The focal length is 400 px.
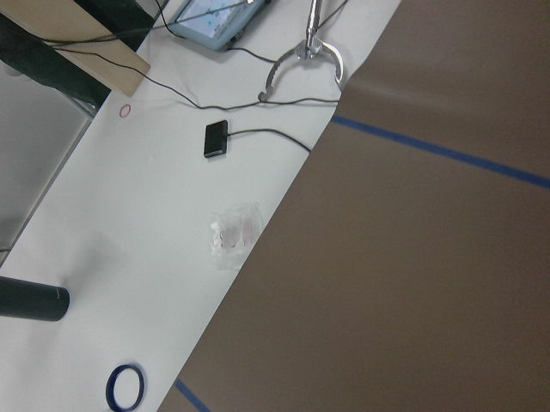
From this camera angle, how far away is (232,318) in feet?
1.666

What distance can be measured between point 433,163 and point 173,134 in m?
0.537

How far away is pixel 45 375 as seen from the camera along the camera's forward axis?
2.374 feet

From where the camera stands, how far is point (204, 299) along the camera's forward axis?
585 mm

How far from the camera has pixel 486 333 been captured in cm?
36.8

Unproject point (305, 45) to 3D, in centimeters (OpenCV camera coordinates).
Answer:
(5.1, -27.5, 67.3)

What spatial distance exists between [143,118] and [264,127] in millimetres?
332

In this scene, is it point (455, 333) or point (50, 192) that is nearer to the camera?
point (455, 333)

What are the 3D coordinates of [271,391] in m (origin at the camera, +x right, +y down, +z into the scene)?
(-0.003, 0.205, 0.443)

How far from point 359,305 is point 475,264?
123 millimetres

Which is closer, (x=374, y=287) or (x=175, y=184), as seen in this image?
(x=374, y=287)

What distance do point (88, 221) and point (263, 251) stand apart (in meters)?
0.488

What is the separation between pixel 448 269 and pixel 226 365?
0.280 m

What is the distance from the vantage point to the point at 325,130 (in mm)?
554

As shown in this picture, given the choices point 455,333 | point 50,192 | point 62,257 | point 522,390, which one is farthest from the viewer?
point 50,192

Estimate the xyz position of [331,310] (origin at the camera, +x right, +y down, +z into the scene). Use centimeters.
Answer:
(6.2, 11.4, 44.2)

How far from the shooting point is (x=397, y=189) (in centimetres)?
46.2

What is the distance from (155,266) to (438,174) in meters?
0.477

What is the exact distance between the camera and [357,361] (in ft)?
1.345

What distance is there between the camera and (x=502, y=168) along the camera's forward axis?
1.362 ft

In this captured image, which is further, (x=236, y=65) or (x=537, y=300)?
(x=236, y=65)

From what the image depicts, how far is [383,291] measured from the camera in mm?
424

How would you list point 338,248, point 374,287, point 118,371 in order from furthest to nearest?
point 118,371, point 338,248, point 374,287
